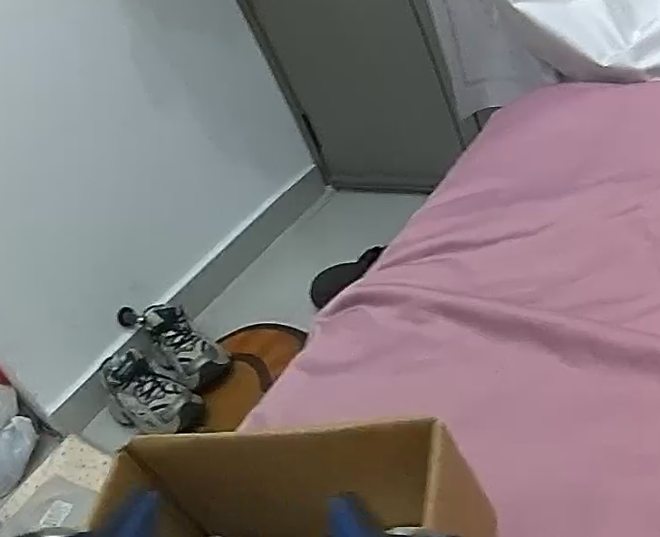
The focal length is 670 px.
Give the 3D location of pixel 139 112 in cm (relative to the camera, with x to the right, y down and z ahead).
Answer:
(-40.5, -34.6, 140.5)

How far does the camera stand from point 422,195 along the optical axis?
1625 millimetres

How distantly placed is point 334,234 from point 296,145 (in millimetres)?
288

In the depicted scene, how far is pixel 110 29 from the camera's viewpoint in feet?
4.358

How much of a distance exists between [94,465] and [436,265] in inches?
36.58

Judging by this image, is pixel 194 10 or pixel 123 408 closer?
pixel 123 408

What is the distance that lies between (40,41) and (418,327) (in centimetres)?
111.8

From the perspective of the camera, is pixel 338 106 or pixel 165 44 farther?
pixel 338 106

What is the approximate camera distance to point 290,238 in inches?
66.08

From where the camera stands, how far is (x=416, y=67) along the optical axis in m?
1.409

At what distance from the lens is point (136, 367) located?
3.962ft

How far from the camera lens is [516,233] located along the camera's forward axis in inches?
18.95

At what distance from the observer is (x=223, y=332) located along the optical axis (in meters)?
1.435

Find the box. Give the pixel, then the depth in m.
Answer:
(451, 478), 0.236 m

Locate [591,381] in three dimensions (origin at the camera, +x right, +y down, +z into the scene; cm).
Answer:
(14.4, 5.8, 34.8)

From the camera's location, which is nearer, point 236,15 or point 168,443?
point 168,443

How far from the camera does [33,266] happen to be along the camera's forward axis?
1266mm

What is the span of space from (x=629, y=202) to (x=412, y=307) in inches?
7.05
